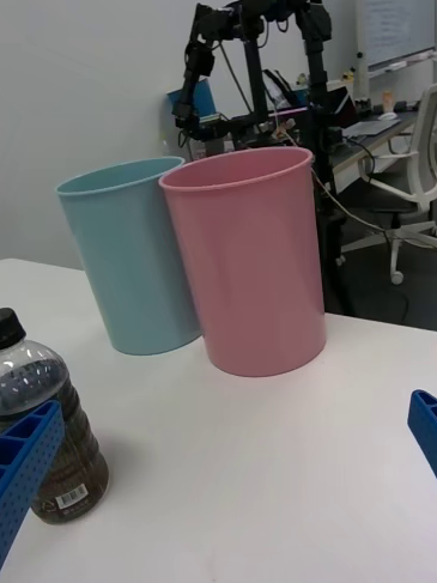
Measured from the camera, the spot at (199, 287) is 51.2 centimeters away.
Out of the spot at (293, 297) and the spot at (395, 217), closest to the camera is the spot at (293, 297).
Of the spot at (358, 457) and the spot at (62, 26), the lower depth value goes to the spot at (358, 457).
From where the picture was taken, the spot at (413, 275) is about 238.0 centimeters away.
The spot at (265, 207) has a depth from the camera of 43.5 centimeters.
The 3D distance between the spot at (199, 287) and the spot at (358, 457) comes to 23.1 centimeters.
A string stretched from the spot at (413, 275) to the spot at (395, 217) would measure 34.5 centimeters.
